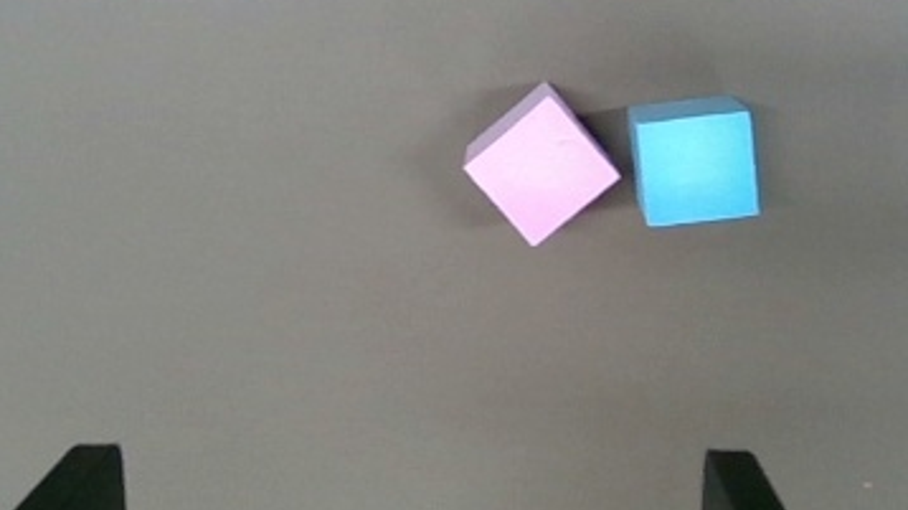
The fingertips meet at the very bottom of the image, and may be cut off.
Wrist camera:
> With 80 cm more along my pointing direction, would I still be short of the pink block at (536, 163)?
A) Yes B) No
B
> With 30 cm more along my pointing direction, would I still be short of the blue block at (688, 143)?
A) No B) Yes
B
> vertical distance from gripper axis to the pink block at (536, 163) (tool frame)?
1.4 cm up
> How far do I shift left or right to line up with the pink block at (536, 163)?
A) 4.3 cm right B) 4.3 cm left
A
